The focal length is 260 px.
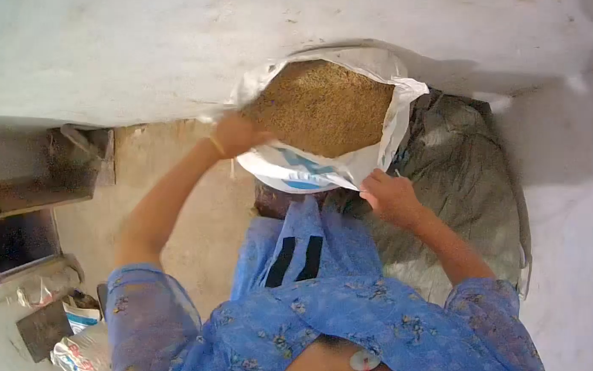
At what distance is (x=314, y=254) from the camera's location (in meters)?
0.552

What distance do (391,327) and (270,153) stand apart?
367 millimetres

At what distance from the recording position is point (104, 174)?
162.5 cm

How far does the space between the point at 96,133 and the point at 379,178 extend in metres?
1.998

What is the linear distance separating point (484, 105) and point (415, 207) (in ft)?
2.939

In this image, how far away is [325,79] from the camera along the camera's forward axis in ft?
1.760

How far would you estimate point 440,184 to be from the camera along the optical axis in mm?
931

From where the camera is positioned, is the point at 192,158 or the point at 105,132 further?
the point at 105,132

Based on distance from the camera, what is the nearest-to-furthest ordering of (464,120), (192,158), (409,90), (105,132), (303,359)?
(303,359) → (192,158) → (409,90) → (464,120) → (105,132)

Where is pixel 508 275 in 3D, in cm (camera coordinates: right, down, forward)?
(76.5, 35.2, 69.0)

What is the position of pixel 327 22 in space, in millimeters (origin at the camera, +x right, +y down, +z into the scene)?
(59, -327, 451)

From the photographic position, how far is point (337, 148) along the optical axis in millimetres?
566

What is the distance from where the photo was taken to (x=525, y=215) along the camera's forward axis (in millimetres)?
732

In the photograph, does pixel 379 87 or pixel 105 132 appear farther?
pixel 105 132

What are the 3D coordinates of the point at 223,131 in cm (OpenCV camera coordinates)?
(-13.0, -9.5, 44.7)

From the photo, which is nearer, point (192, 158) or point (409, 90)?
point (192, 158)

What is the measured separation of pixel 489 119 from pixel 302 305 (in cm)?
112.9

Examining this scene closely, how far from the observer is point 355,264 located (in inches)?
22.04

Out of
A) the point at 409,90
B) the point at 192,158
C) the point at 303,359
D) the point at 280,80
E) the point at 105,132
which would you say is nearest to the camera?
the point at 303,359

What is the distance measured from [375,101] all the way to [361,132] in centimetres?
7.9

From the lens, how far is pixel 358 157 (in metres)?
0.533

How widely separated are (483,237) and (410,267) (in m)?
0.304

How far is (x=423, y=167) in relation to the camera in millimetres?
972
